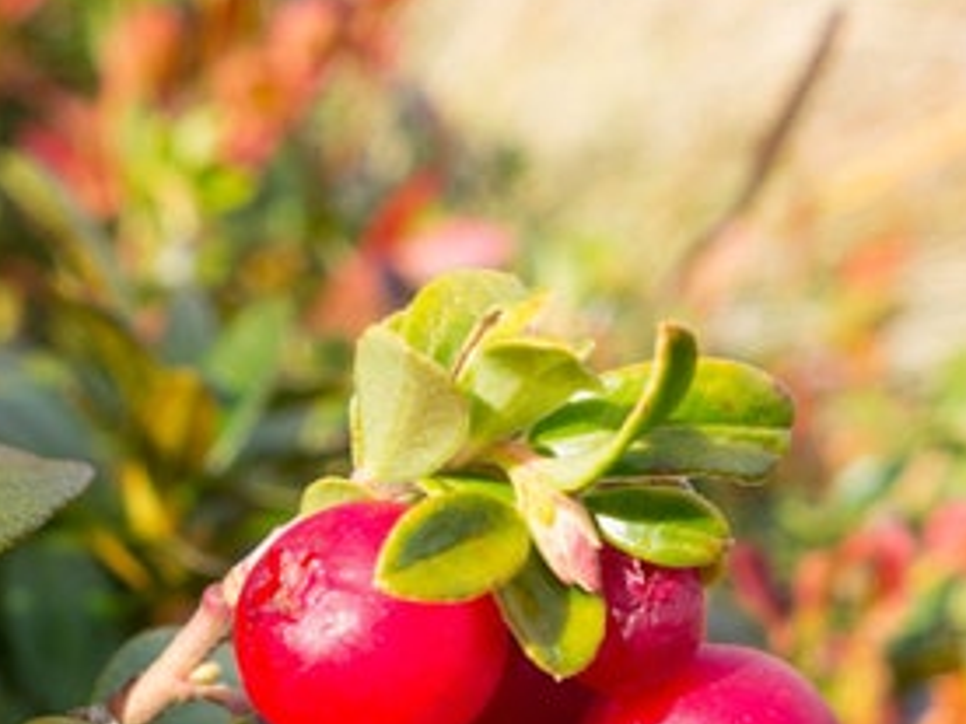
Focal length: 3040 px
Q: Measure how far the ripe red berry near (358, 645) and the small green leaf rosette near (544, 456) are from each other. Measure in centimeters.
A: About 1.1 centimeters, straight-line.
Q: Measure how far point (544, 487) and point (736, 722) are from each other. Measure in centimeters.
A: About 1.1 centimeters, straight-line.
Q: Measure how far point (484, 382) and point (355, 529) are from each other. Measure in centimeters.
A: About 0.7 centimeters, straight-line.
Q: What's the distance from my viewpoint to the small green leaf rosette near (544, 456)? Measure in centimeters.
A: The depth is 10.6 centimeters.
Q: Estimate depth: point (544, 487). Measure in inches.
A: 4.1 inches from the camera.
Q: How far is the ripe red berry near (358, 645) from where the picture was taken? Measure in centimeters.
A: It's about 10.0 centimeters away.
